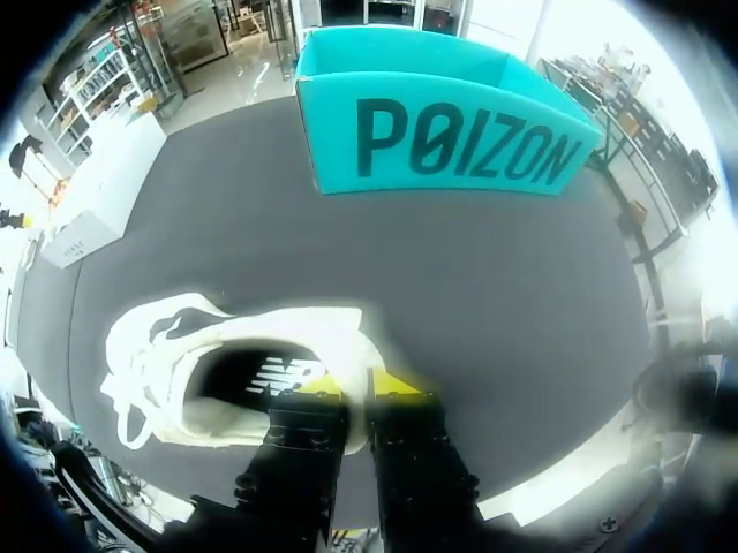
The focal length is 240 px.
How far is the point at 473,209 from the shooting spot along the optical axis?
11.18 inches

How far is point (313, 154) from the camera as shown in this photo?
22.9 centimetres

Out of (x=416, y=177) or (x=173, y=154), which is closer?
(x=416, y=177)

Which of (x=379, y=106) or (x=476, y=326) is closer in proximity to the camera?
(x=379, y=106)

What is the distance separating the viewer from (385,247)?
0.263 m

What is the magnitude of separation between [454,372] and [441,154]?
23.4 centimetres

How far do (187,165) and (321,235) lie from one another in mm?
324

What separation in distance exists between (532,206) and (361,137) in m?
0.272

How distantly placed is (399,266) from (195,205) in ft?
1.001

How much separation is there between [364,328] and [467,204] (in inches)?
8.12

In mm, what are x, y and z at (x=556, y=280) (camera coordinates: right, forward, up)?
(261, 249, -1)

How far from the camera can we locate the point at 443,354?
222 mm

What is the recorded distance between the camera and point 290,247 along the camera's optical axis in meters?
0.263

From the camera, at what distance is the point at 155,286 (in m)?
0.246

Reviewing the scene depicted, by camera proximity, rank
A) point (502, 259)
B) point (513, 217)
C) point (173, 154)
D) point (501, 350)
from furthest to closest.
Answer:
1. point (173, 154)
2. point (513, 217)
3. point (502, 259)
4. point (501, 350)

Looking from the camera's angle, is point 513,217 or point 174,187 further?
point 174,187

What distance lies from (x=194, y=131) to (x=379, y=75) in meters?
0.472

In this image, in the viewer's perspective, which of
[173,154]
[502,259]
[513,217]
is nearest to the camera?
[502,259]

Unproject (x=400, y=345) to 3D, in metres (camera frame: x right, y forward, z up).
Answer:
(0.037, 0.226, -0.063)

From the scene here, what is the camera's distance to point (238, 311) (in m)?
0.236

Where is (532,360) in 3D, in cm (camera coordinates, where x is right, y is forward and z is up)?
(19.4, 21.6, -9.2)

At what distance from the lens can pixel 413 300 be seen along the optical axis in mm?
242

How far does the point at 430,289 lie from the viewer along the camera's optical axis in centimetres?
24.6
